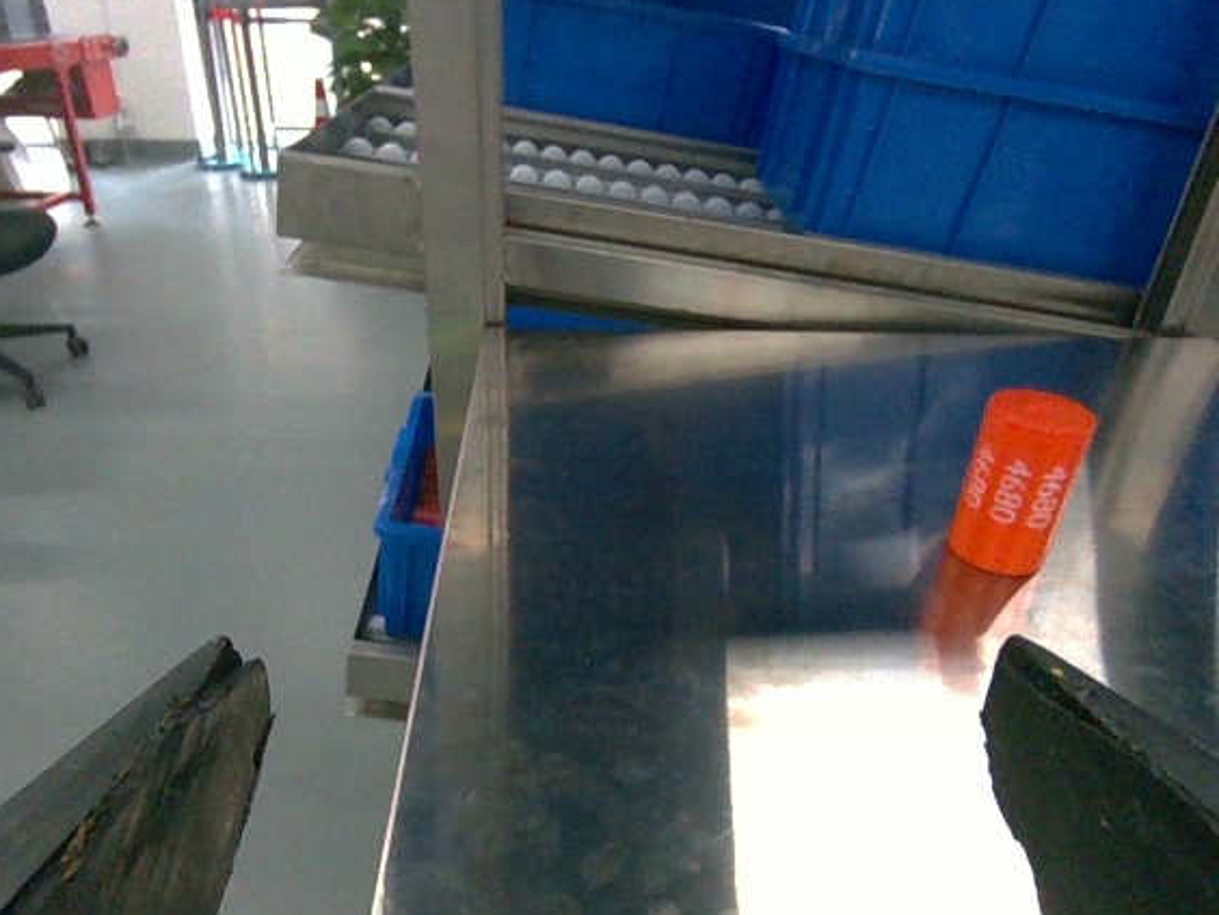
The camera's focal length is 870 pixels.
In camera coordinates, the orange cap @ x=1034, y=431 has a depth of 40cm.
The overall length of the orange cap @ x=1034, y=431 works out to 9cm.
